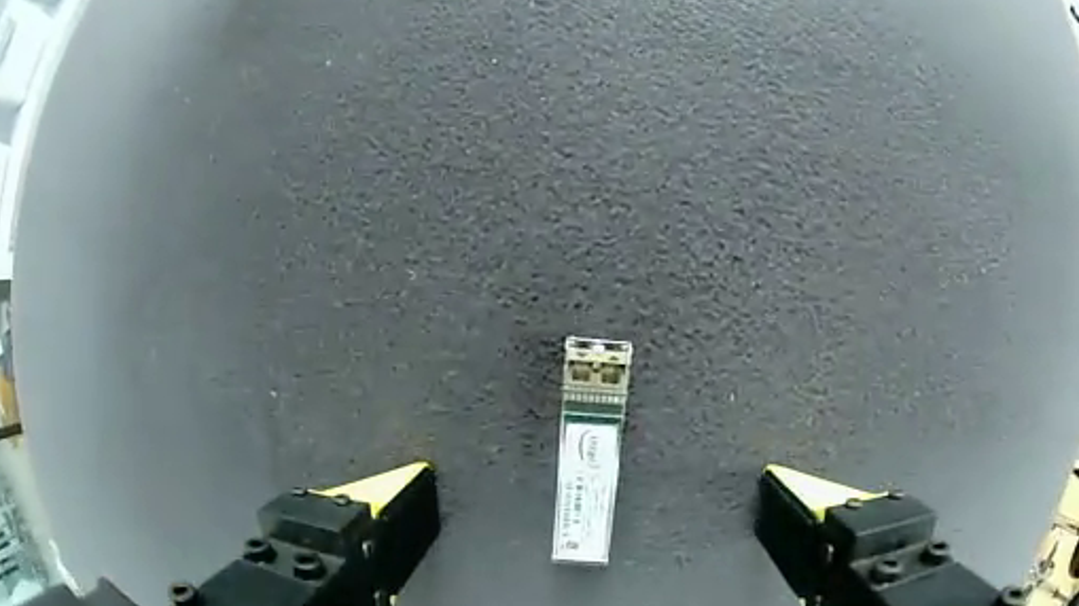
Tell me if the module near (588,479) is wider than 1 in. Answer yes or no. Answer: No.
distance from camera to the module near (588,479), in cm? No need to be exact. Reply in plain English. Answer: The camera is separated from the module near (588,479) by 9 cm.
